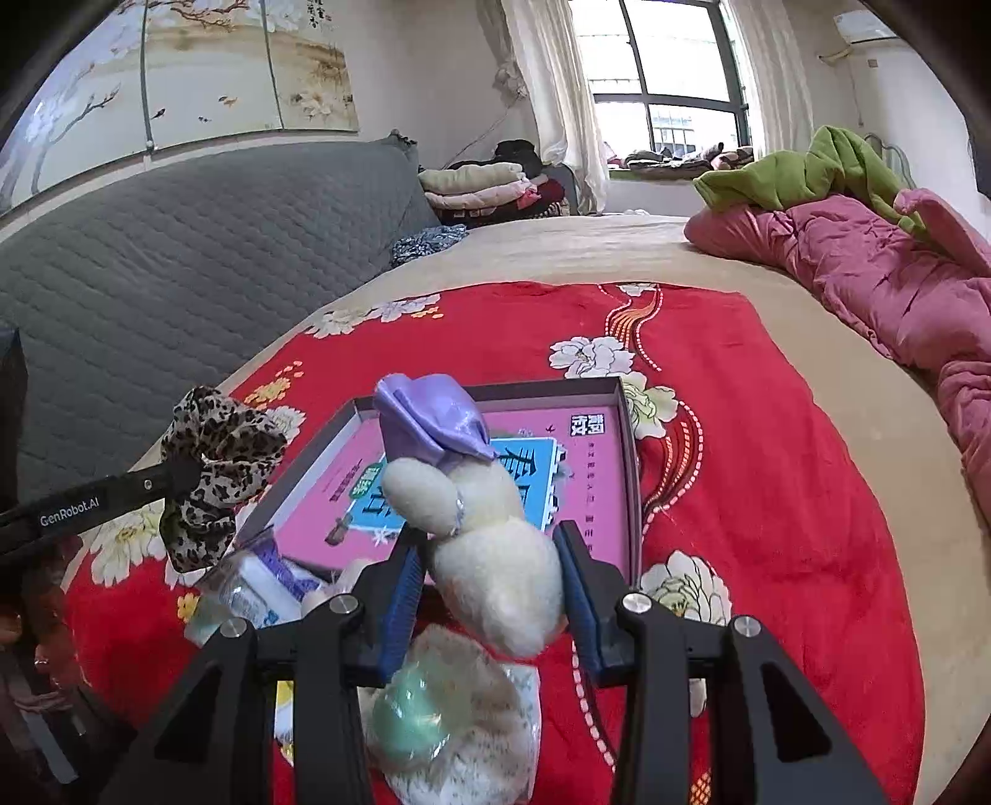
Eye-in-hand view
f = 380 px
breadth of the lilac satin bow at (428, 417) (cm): 3.1
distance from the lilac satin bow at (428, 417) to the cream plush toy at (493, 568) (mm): 47
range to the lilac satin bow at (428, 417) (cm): 11.0
